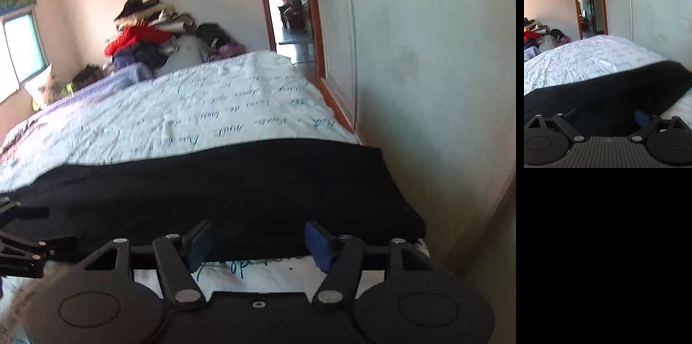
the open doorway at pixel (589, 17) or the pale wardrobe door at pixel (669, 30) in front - the pale wardrobe door
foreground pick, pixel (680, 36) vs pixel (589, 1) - pixel (680, 36)
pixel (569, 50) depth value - 50.8 centimetres
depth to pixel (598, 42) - 55.7 centimetres
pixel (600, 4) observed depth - 303.2 centimetres
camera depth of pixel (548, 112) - 17.1 centimetres
